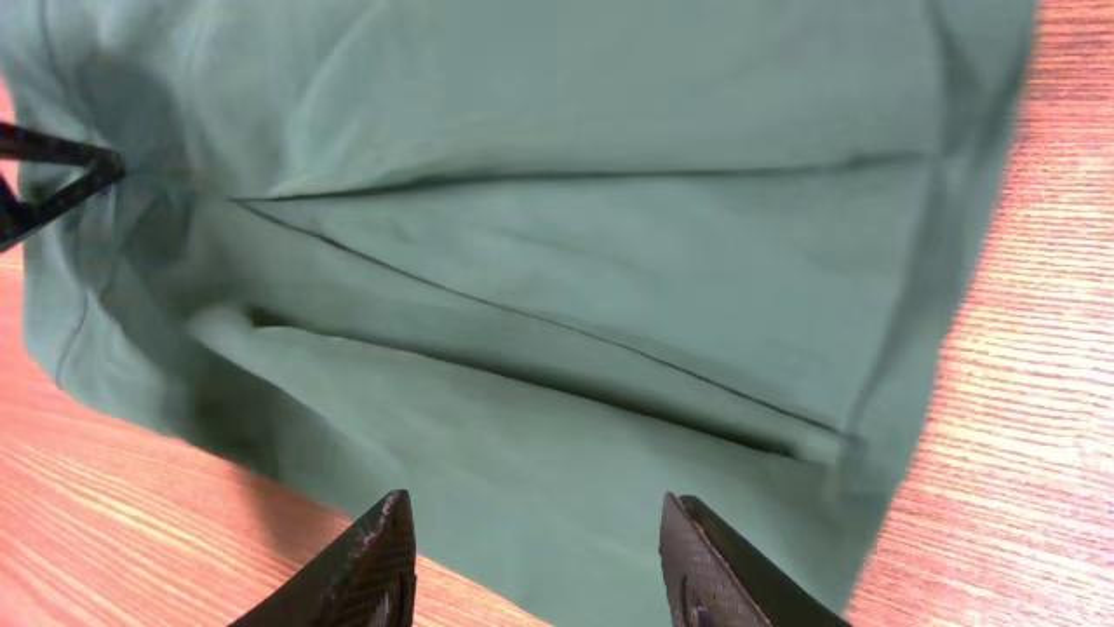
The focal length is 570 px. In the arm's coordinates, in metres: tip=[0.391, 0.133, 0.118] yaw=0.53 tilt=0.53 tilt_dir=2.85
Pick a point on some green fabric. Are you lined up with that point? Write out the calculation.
Green fabric: at (519, 260)
Going straight down, the gripper lands at: (678, 389)
Error right in the image ≈ -0.066 m
Error up in the image ≈ 0.049 m
Image right, in the arm's axes = (cos(yaw), sin(yaw)) = (cos(0.53), sin(0.53)) = (0.863, 0.506)
Image up, in the arm's axes = (-sin(yaw), cos(yaw)) = (-0.506, 0.863)
Move = error right × image right + error up × image up = -0.066 × (0.863, 0.506) + 0.049 × (-0.506, 0.863) = (-0.082, 0.009) m
Goal = tip + move = (0.391, 0.133) + (-0.082, 0.009) = (0.309, 0.142) m
Distance to move = √((-0.082)² + 0.009²) = 0.082 m
Lined up (within 0.02 m)? 0.082 ≥ 0.02, so no
